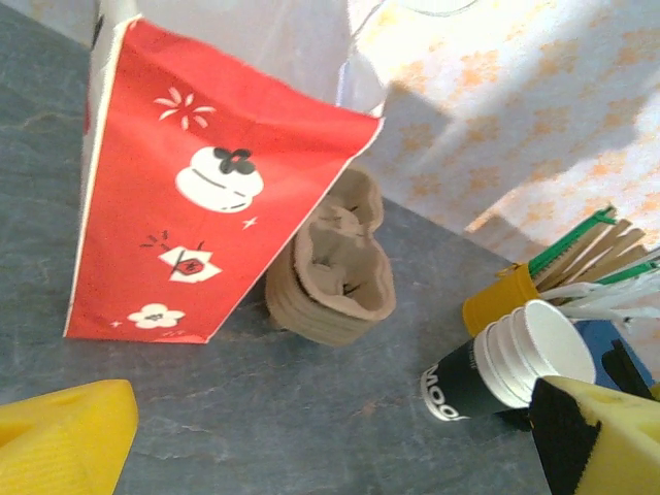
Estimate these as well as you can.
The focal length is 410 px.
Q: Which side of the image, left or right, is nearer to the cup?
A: right
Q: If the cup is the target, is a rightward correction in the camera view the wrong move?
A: no
